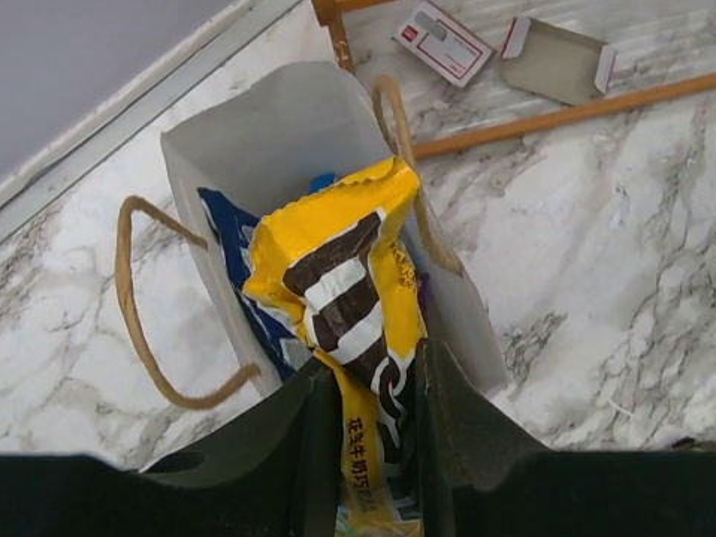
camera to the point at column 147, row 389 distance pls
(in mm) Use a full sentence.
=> The camera is separated from the point at column 147, row 389 by 443 mm.
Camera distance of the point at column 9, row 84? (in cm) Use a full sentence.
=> The range from the camera to the point at column 9, row 84 is 43.0 cm.
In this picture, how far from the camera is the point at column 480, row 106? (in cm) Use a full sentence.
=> The z-distance from the camera to the point at column 480, row 106 is 44.8 cm.
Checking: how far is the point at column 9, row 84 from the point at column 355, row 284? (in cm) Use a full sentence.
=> The direct distance between the point at column 9, row 84 and the point at column 355, row 284 works out to 41.5 cm.
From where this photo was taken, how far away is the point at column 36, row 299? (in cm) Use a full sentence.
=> Along the camera's viewing axis, the point at column 36, row 299 is 46.7 cm out.
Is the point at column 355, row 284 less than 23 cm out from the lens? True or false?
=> True
